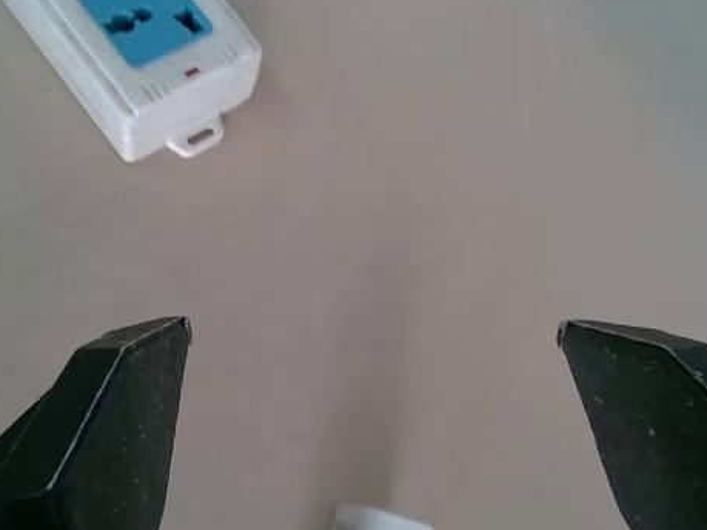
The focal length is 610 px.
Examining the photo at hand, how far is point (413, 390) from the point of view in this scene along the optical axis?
0.738 feet

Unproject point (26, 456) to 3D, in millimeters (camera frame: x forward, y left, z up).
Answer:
(59, 33, -19)

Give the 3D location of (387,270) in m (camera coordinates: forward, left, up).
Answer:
(0.240, -0.013, -0.002)

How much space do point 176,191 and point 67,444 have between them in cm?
17.2

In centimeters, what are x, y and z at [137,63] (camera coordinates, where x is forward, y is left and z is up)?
(18.0, 6.5, 6.0)

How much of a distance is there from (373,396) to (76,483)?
0.17m

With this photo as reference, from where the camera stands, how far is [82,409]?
0.07 m

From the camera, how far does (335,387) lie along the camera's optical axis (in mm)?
216

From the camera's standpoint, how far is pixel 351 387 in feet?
0.72

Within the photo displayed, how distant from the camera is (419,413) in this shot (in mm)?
223

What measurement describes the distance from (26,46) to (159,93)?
79 millimetres

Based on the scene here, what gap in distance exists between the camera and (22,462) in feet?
0.19

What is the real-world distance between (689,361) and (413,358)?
158 millimetres

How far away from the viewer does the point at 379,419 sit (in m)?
0.22

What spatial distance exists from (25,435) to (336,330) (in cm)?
16.5

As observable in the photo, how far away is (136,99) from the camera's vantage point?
177mm

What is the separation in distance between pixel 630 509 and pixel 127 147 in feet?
0.55

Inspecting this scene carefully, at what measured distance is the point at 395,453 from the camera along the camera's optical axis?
0.708ft
